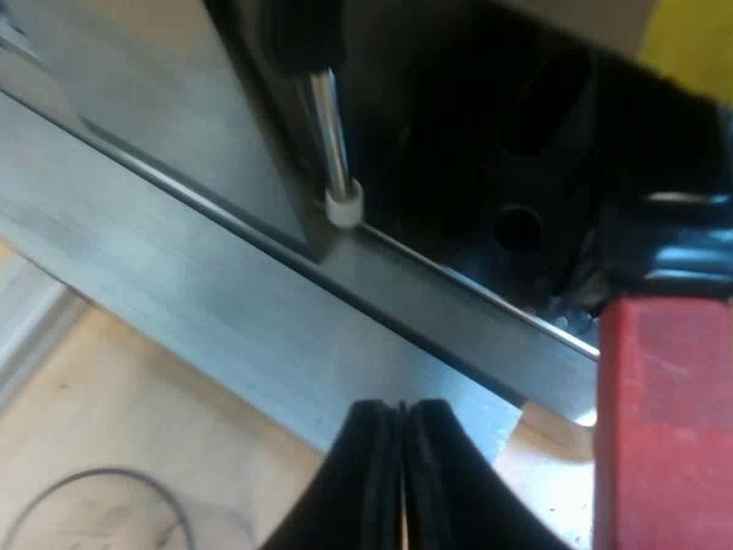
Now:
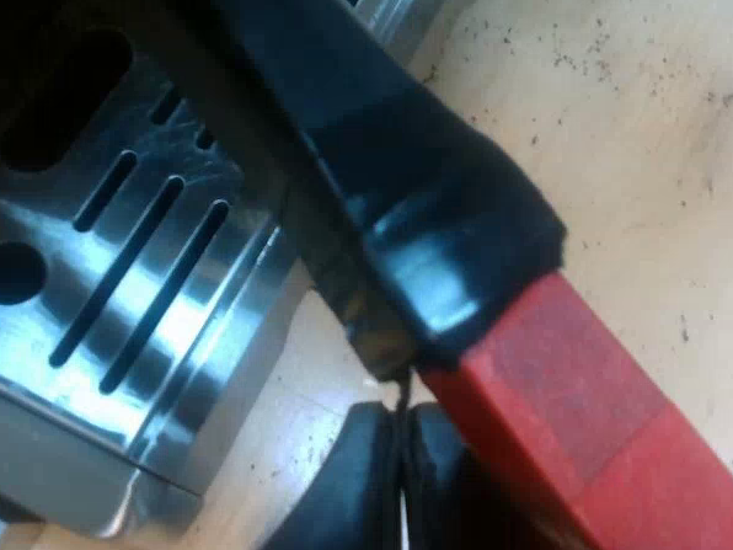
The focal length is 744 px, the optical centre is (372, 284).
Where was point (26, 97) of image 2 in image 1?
[517, 101]
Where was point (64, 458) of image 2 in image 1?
[565, 365]
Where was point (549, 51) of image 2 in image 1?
out of view
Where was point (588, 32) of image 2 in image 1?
out of view
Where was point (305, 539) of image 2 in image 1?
on the gripper
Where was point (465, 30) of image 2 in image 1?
out of view
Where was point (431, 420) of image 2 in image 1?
on the gripper
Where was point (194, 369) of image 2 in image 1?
hidden
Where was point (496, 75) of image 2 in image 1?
out of view
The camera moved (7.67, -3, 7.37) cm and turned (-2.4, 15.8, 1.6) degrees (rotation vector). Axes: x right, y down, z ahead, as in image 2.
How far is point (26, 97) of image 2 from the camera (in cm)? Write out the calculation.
Match in image 1: (517, 101)
Lens distortion: small
Without the rotation = (517, 101) rotated by (2.4, -15.8, -1.6) degrees = (305, 69)
Parallax in x = 305 - 26 = 279 px
Pixels from centre = 305 - 372 = -67 px
Depth = (focal length * move right - pixels from centre * move ahead) / parallax = (744 * 7.67 - (-67) * 7.37) / 279 = (5706.48 - (-493.79)) / 279 = 6200.27 / 279 = 22.2 cm
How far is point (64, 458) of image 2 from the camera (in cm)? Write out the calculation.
Match in image 1: (565, 365)
Lens distortion: small
Without the rotation = (565, 365) rotated by (2.4, -15.8, -1.6) degrees = (357, 329)
Parallax in x = 357 - 64 = 293 px
Pixels from centre = 357 - 372 = -15 px
Depth = (focal length * move right - pixels from centre * move ahead) / parallax = (744 * 7.67 - (-15) * 7.37) / 293 = (5706.48 - (-110.55)) / 293 = 5817.03 / 293 = 19.9 cm
